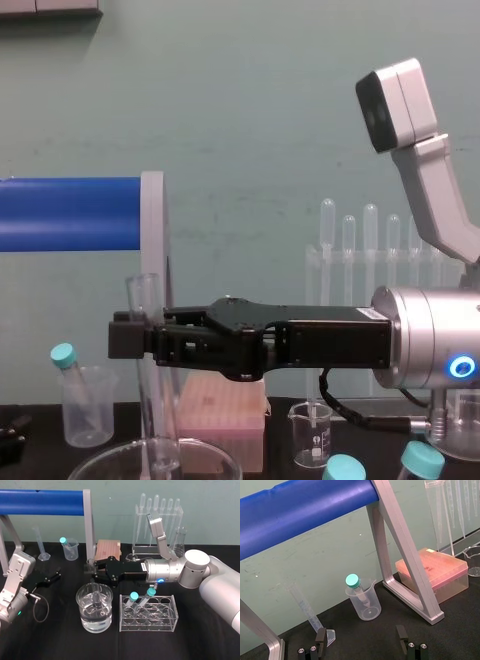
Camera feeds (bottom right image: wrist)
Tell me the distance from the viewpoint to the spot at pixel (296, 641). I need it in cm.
39.1 cm.
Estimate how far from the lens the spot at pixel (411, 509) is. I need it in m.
0.723 m.
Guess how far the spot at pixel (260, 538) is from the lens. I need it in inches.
Estimated at 8.7 in.
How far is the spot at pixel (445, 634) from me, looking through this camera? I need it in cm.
Around 26.1 cm.
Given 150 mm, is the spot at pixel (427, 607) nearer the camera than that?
no
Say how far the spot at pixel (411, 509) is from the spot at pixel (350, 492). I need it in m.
0.553 m
